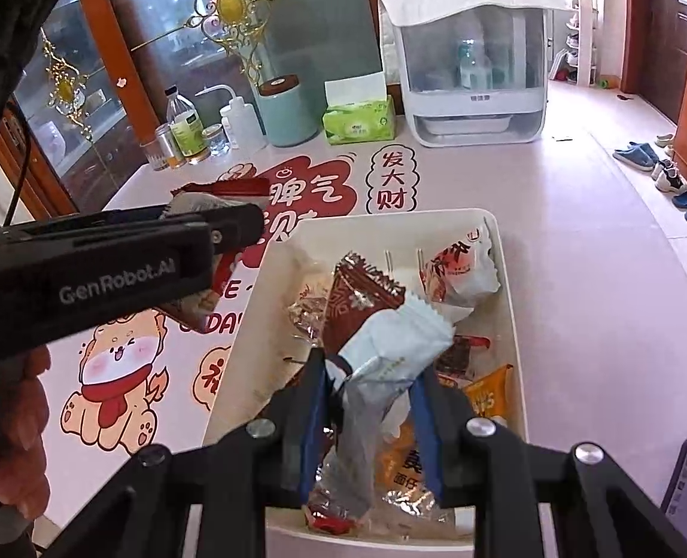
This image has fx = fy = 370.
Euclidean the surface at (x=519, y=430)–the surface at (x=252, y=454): 20.8 centimeters
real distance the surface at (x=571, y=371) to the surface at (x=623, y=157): 201.6 centimeters
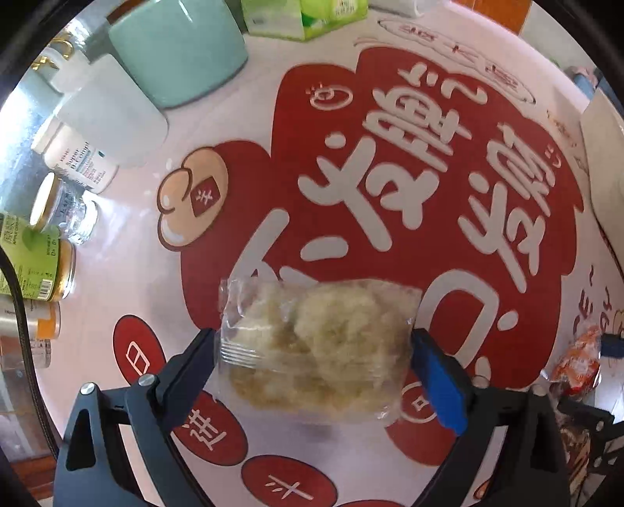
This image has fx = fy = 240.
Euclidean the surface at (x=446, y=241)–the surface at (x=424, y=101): 11.7 centimeters
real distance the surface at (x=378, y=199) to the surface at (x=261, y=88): 13.8 centimeters
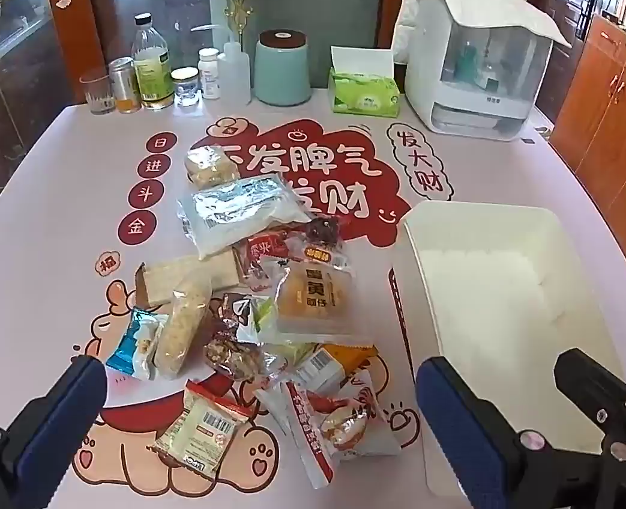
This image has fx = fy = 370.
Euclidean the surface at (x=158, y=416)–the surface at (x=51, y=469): 28.7 centimeters
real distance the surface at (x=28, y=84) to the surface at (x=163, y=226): 67.1 centimeters
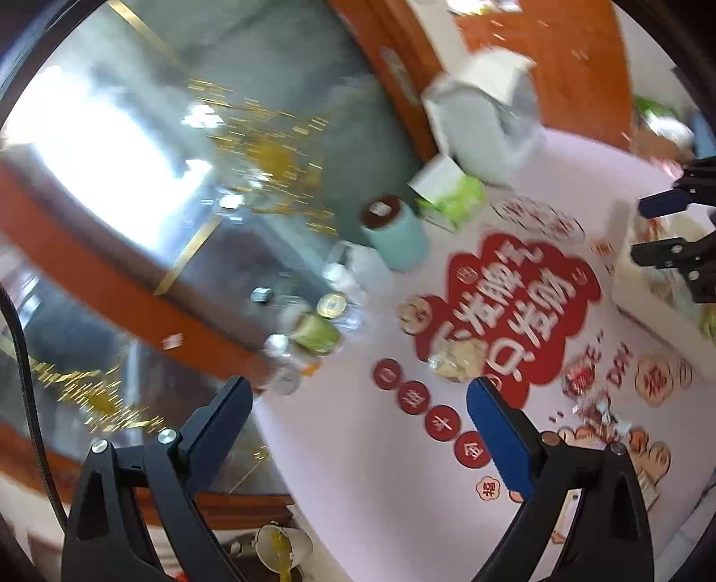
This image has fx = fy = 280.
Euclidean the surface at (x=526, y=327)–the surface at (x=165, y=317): 58.2 centimeters
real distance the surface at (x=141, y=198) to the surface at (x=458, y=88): 56.9 centimeters
